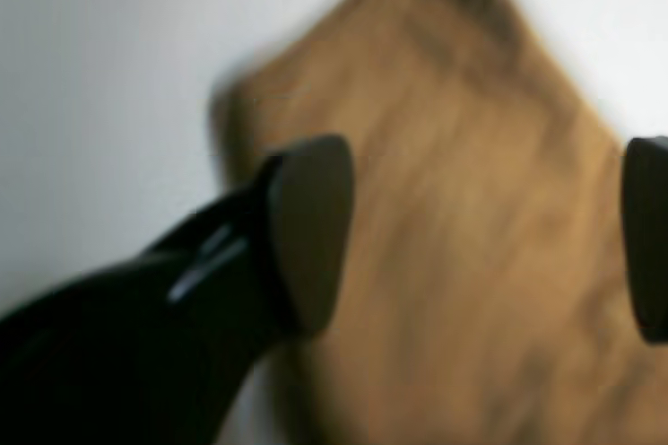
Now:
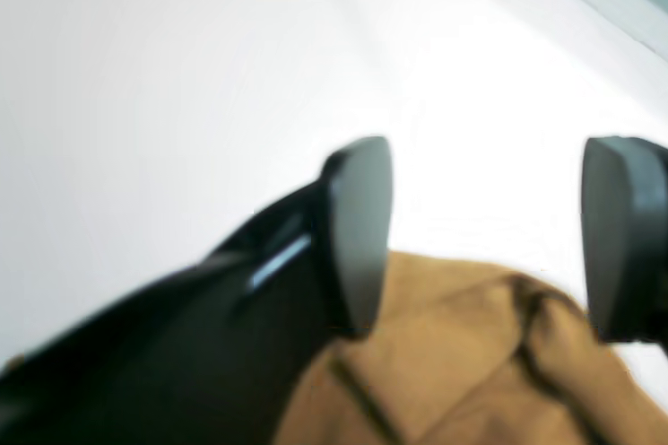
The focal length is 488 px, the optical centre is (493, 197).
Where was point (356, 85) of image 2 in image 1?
[638, 32]
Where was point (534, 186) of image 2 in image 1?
out of view
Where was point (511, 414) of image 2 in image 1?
out of view
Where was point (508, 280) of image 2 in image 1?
out of view
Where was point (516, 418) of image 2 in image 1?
out of view
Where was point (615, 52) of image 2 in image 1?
out of view
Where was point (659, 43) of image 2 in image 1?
out of view
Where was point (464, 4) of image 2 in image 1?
out of view
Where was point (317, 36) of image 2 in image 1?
out of view
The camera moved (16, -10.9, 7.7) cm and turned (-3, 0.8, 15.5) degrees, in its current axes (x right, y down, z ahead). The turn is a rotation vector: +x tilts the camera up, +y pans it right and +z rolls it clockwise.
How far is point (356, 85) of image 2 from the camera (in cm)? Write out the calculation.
Same point in image 1: (638, 32)
Lens distortion: small
Without the rotation = (638, 32) rotated by (3, -0.8, -15.5) degrees = (580, -29)
Parallax in x = 580 - 356 = 224 px
Pixels from centre = 580 - 493 = 87 px
Depth = (focal length * move right - pixels from centre * move ahead) / parallax = (488 * 16 - 87 * 7.7) / 224 = (7808 - 669.9) / 224 = 7138.1 / 224 = 31.9 cm
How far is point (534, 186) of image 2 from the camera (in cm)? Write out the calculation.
Same point in image 1: out of view, so can't triangulate
Estimated depth ≈ 33.4 cm
